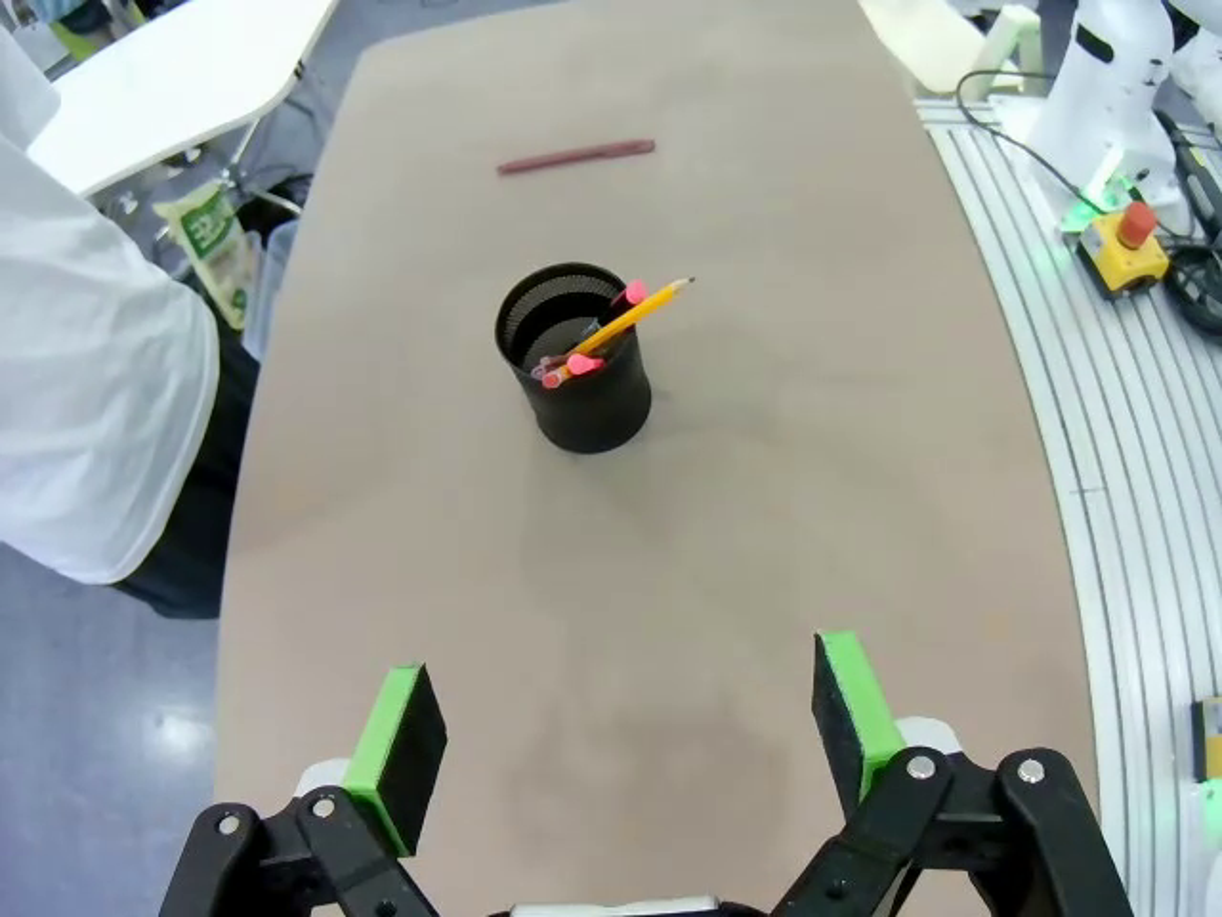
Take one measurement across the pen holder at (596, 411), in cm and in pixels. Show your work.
Real size ≈ 12.2 cm
Opposite edges: (548, 269), (596, 452)
Size in the image = √((596 - 548)² + (452 - 269)²) = 189 px
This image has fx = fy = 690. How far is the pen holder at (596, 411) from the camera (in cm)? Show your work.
Depth = focal length · real size / size in the image = 690 · 12.2 / 189 = 44.5 cm
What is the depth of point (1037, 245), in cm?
63.0
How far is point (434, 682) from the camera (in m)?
0.420
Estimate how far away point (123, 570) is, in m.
0.555
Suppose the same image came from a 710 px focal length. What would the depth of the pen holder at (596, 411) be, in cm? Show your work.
Depth = focal length · real size / size in the image = 710 · 12.2 / 189 = 45.8 cm
